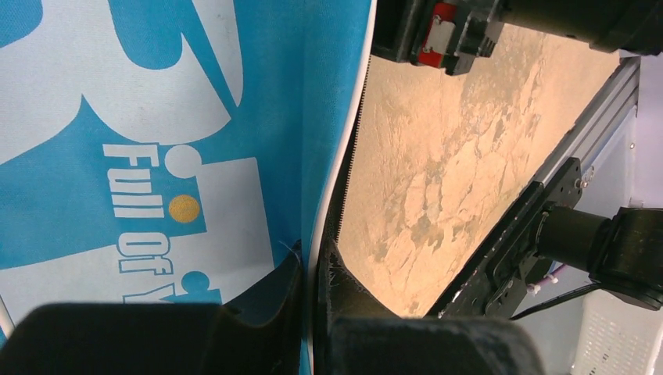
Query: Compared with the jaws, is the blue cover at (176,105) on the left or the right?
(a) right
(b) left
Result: b
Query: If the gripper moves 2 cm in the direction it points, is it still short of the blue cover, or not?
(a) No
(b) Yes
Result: b
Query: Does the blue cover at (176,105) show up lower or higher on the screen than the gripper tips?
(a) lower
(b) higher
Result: b
